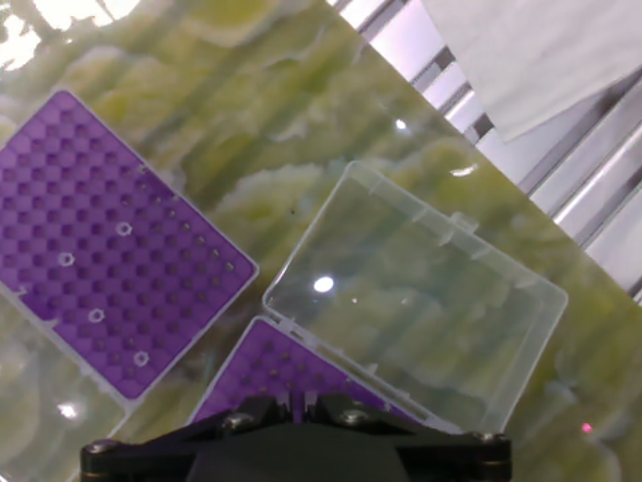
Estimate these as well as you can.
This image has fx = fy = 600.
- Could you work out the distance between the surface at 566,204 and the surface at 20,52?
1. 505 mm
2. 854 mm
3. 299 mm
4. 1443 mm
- 3. 299 mm
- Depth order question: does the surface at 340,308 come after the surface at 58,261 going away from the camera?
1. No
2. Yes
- 2. Yes
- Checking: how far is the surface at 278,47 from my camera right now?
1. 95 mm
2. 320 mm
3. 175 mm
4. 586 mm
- 2. 320 mm
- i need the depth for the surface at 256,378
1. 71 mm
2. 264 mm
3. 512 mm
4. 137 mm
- 2. 264 mm
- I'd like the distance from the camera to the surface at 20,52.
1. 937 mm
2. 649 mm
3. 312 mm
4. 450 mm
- 3. 312 mm
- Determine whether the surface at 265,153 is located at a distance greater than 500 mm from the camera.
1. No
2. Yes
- 1. No
